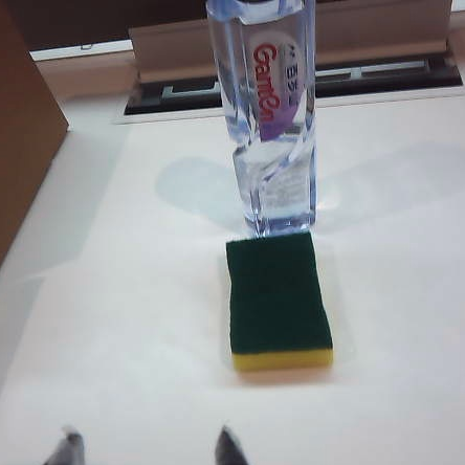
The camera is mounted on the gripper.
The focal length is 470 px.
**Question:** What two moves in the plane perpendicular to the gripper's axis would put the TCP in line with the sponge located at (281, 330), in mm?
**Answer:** right by 63 mm, down by 140 mm

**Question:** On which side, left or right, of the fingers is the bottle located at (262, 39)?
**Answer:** right

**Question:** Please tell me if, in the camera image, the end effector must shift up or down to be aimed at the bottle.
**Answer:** up

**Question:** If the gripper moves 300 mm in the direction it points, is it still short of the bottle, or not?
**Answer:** no

